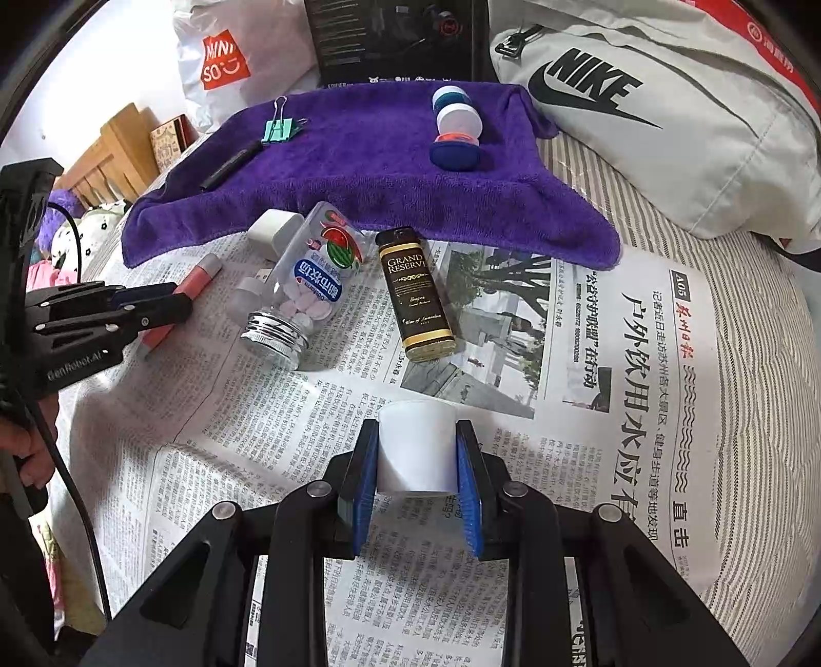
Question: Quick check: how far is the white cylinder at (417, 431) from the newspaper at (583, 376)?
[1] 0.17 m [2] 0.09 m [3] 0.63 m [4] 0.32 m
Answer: [2] 0.09 m

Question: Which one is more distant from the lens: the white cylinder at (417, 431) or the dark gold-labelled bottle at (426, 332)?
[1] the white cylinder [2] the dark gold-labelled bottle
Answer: [2] the dark gold-labelled bottle

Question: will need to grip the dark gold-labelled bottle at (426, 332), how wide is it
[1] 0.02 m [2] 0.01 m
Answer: [1] 0.02 m

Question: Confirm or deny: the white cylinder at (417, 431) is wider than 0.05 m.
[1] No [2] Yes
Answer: [1] No

